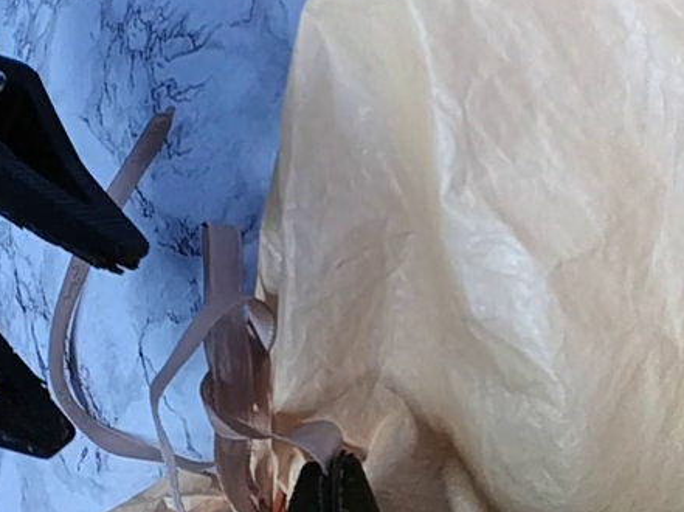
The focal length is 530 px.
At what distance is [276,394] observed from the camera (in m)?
0.107

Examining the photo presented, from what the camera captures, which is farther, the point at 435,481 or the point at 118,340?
the point at 118,340

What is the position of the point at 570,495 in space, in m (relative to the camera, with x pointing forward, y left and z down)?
(0.070, -0.034, 0.036)

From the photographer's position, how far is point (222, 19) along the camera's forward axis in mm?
227

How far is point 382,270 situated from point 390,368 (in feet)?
0.067

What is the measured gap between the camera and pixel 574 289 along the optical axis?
68mm

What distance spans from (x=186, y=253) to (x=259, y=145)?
0.050m

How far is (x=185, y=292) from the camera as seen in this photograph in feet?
0.636

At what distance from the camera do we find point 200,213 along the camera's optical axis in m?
0.200

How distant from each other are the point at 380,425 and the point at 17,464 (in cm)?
21.5

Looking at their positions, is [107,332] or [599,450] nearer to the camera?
[599,450]

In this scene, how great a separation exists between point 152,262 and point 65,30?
0.712 ft

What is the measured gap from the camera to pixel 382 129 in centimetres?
8.5

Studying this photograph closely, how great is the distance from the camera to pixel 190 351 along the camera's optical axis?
18.1 centimetres

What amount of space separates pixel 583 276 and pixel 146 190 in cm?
19.3

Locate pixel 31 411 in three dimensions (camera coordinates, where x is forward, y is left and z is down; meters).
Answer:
(0.115, 0.077, 0.040)

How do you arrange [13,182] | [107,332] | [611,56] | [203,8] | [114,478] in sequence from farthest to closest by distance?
[203,8] > [107,332] > [114,478] > [13,182] > [611,56]

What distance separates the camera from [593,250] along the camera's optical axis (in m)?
0.068

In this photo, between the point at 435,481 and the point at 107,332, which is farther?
the point at 107,332

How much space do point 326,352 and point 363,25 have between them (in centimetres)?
6.0

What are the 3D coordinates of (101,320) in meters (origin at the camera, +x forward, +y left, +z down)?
(0.213, 0.103, 0.029)

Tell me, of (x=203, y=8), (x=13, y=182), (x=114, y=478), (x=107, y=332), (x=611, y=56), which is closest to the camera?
(x=611, y=56)

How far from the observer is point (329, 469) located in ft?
0.294
